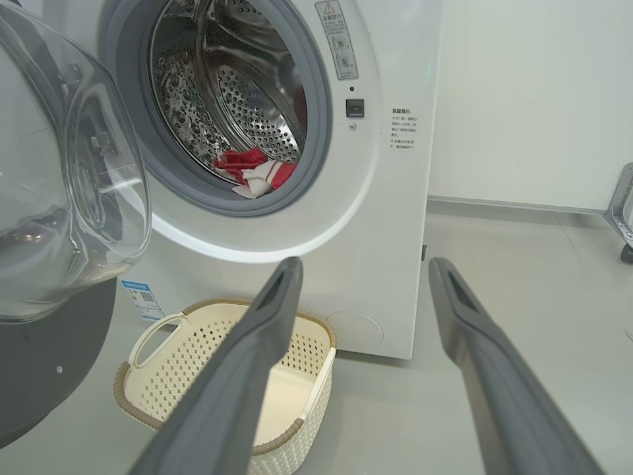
[request] Give the depth of the castor at (630,251) relative to the camera. Give it in inches.
[reply] roughly 29.5 inches
[request] Depth estimate for pixel (488,187), please. Give it in inches.
[reply] roughly 36.8 inches
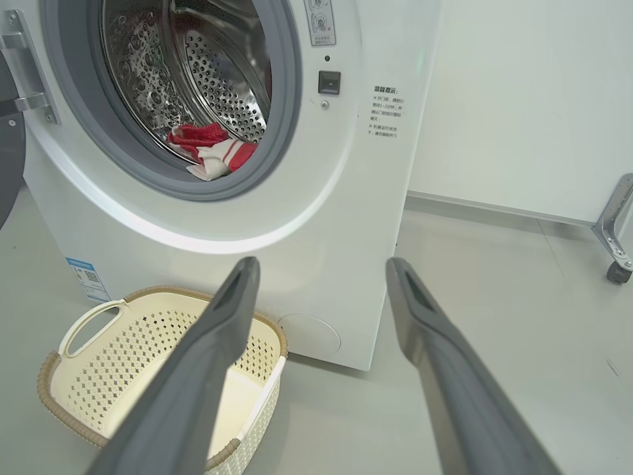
[request] Give the depth of the white wall panel at (547,99) relative to the camera. Give it in inches.
[reply] roughly 29.0 inches
[request] Depth estimate for pixel (391,353), please. Give it in inches.
[reply] roughly 22.9 inches
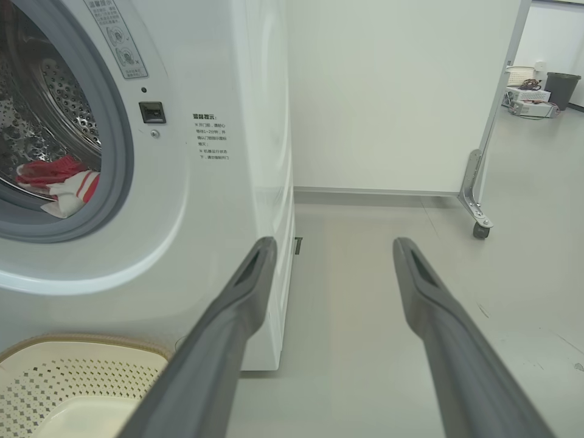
[request] Give the depth of the dark bin at (561,90) relative to the camera. Give it in inches.
[reply] roughly 85.4 inches
[request] Depth estimate for pixel (278,391), please. Give it in inches.
[reply] roughly 19.8 inches
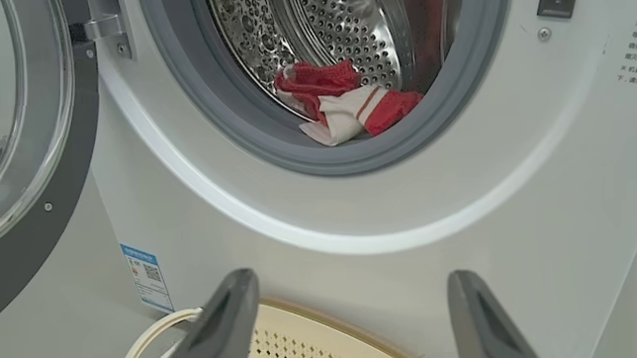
[request] Give the depth of pixel (360,308) relative to the camera. Give it in inches.
[reply] roughly 18.9 inches
[request] Depth estimate for pixel (517,175), please. Give it in inches.
[reply] roughly 13.9 inches
